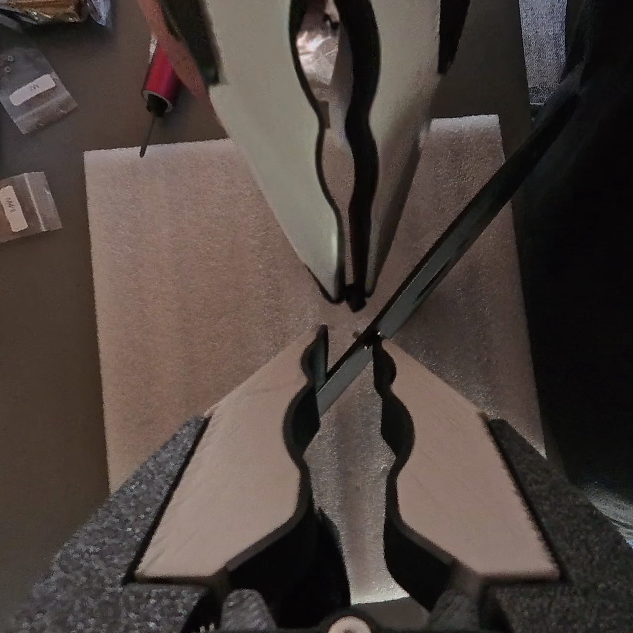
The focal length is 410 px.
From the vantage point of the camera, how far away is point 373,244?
13.1 centimetres

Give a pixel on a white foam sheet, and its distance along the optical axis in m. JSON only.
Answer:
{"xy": [183, 283], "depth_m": 0.288}

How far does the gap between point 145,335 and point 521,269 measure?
254mm

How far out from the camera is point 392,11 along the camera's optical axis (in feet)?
0.378

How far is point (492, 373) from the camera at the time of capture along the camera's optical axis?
259mm

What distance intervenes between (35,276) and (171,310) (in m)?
0.093

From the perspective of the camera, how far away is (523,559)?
5.7cm

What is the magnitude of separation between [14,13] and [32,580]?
364 millimetres

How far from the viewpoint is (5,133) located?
32.2cm

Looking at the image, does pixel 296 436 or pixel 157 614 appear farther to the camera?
pixel 296 436

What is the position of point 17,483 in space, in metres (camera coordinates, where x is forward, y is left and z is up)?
(0.270, 0.188, -0.110)

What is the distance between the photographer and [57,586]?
0.197 ft

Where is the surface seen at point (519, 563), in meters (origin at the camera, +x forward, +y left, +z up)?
(0.056, -0.032, -0.039)

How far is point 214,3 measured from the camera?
106 mm

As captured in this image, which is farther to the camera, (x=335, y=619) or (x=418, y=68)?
(x=418, y=68)

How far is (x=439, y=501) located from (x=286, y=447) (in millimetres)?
33

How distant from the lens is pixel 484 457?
3.05 inches
